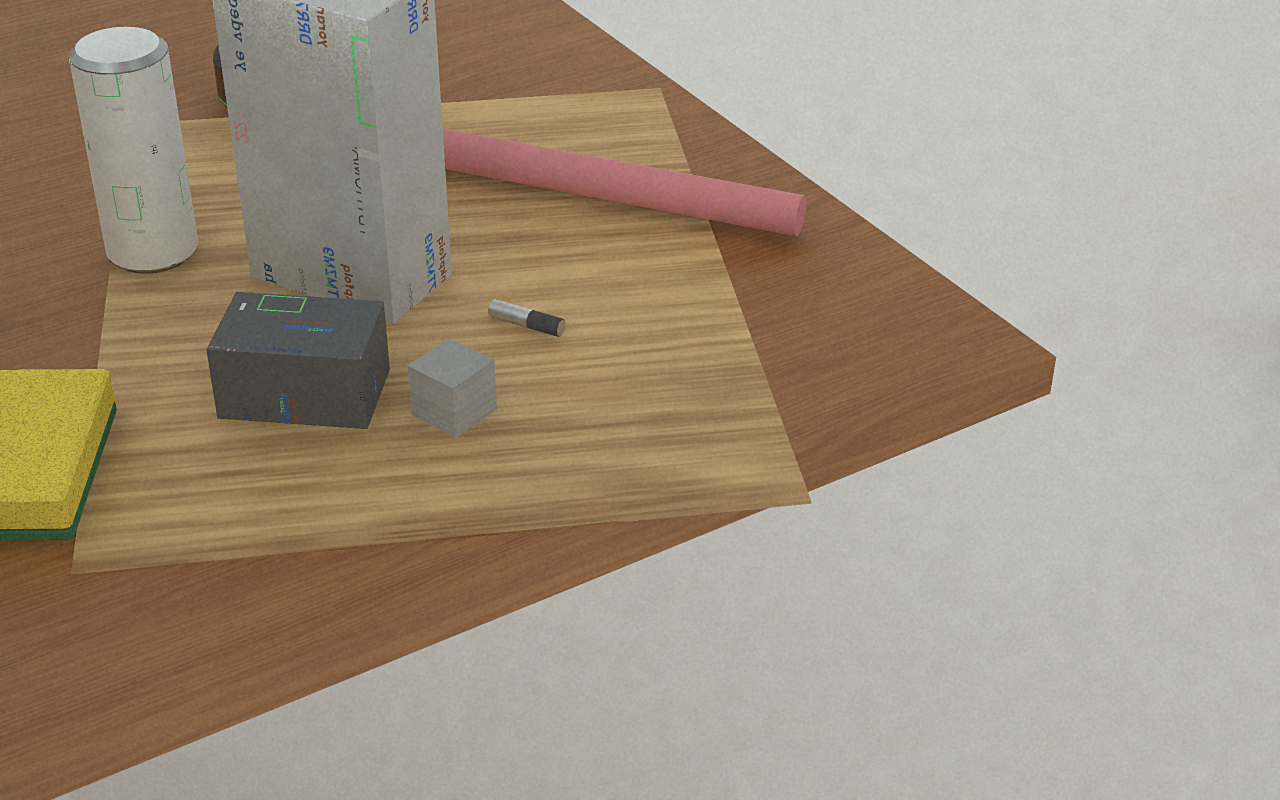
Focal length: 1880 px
Tell me the distance from the camera to the can at (134, 148). In meters, please.
1.035m
Depth comparison between point (997, 262) and the cube at (452, 387): which is farther?
point (997, 262)
Distance between the box at (299, 360) and the battery at (526, 317) please
In meters, please.
0.145m
The box at (299, 360) — depth, in meters?
0.946m
Between point (391, 311) and point (76, 531), which is further from where the shot was taken?
point (391, 311)
Depth of the battery at (526, 317) from the viewer, in meters?
1.037m
